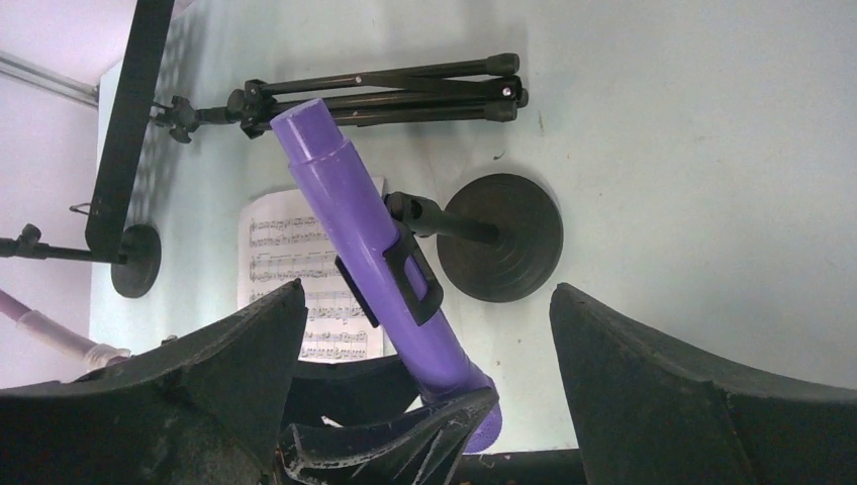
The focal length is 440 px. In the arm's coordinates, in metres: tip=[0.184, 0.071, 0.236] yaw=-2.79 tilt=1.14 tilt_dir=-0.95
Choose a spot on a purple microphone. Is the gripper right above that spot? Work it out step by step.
Purple microphone: pixel (373, 241)
Spot straight below the gripper: (573, 307)
Offset right in the image ≈ -0.049 m
Offset up in the image ≈ 0.026 m
Image right, in the arm's axes = (cos(yaw), sin(yaw)) = (cos(-2.79), sin(-2.79)) = (-0.939, -0.344)
Image up, in the arm's axes = (-sin(yaw), cos(yaw)) = (0.344, -0.939)
Move = offset right × image right + offset up × image up = -0.049 × (-0.939, -0.344) + 0.026 × (0.344, -0.939) = (0.055, -0.008) m
New position = tip + move = (0.184, 0.071) + (0.055, -0.008) = (0.239, 0.063) m
Distance to move = √(0.055² + (-0.008)²) = 0.056 m
Lined up (within 0.02 m)? 0.056 ≥ 0.02, so no
